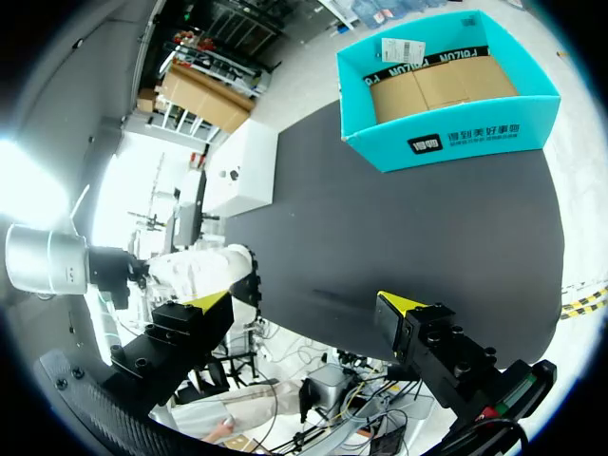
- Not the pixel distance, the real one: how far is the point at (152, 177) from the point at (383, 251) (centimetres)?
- Roughly 520.2 centimetres.
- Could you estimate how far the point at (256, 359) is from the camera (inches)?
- Roughly 73.1 inches.
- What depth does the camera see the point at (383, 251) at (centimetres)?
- Roughly 39.0 centimetres.
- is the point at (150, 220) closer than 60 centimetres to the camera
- No.
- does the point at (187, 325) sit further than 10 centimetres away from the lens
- No.
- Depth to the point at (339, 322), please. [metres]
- Roughly 0.430 metres.
